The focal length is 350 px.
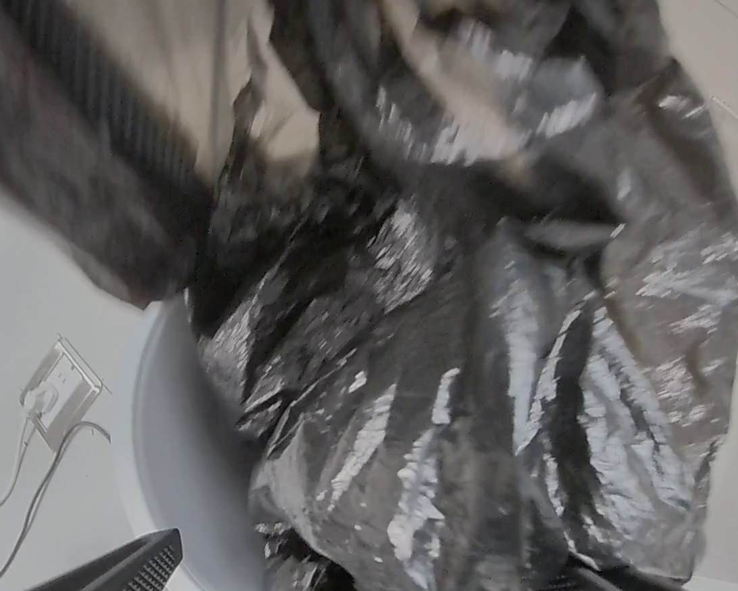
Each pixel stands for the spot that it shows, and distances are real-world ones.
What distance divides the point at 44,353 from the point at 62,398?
8.6 cm

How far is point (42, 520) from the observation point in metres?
0.274

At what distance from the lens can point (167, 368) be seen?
0.488ft

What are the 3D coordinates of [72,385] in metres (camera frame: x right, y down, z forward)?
(-0.388, 0.103, 0.357)

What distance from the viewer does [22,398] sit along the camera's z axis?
34.2cm

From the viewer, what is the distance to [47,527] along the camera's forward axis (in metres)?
0.272

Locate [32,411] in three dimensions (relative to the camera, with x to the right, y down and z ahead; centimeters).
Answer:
(-45.9, 13.7, 33.6)

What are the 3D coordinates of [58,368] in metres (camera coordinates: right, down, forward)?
(-0.421, 0.082, 0.366)

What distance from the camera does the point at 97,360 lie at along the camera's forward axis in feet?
1.230

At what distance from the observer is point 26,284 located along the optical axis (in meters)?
0.426

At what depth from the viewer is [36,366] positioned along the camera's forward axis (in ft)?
1.199

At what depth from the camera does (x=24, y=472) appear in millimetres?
298

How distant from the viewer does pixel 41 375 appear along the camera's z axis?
36.0 centimetres
